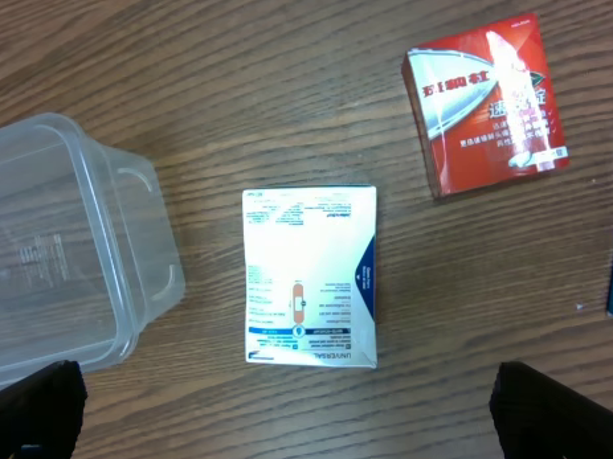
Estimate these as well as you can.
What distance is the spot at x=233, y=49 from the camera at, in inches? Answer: 12 in.
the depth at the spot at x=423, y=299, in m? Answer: 0.29 m.
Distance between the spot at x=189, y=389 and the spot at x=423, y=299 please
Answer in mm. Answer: 180 mm.
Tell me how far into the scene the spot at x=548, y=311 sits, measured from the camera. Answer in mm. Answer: 277 mm.
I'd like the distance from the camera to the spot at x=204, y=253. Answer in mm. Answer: 305 mm.
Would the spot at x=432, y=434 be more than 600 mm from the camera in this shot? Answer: No.
